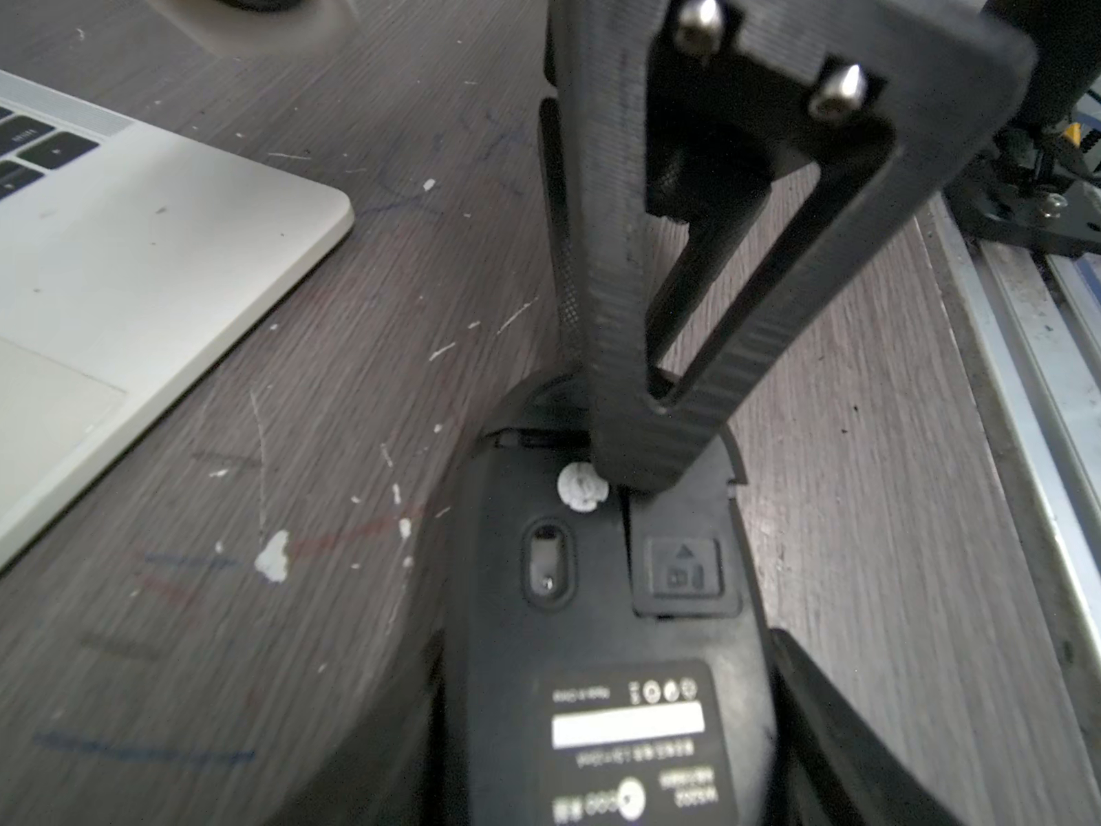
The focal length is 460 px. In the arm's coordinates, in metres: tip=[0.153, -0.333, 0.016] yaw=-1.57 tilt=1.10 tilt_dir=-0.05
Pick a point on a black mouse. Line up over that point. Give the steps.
Black mouse: pixel (594, 573)
Going straight down, the gripper lands at: (601, 657)
Gap right in the image: about -0.004 m
Gap up in the image: about 0.008 m
Image right, in the arm's axes = (cos(yaw), sin(yaw)) = (cos(-1.57), sin(-1.57)) = (0.001, -1.000)
Image up, in the arm's axes = (-sin(yaw), cos(yaw)) = (1.000, 0.001)
Move = gap right * image right + gap up * image up = -0.004 * (0.001, -1.000) + 0.008 * (1.000, 0.001) = (0.008, 0.004) m
Target = tip + move = (0.153, -0.333) + (0.008, 0.004) = (0.161, -0.329) m
Distance to move = sqrt(0.008^2 + 0.004^2) = 0.009 m
Lined up to begin with (within 0.02 m)? 0.009 < 0.02, so yes
